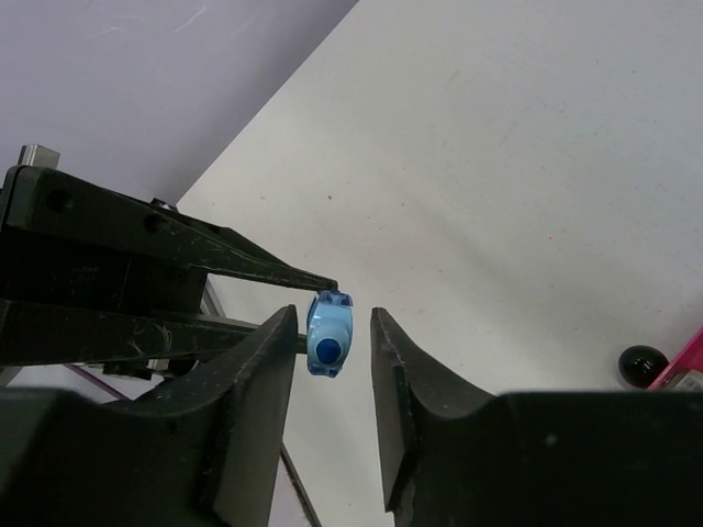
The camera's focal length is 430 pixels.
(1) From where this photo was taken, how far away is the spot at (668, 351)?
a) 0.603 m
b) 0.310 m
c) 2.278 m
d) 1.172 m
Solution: b
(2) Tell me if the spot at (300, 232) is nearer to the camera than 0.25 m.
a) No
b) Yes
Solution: a
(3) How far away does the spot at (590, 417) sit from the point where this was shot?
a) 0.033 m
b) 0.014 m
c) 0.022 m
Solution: a
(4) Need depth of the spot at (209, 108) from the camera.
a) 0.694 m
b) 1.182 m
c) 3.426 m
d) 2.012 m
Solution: a
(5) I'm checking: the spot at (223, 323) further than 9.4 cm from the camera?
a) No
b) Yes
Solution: b
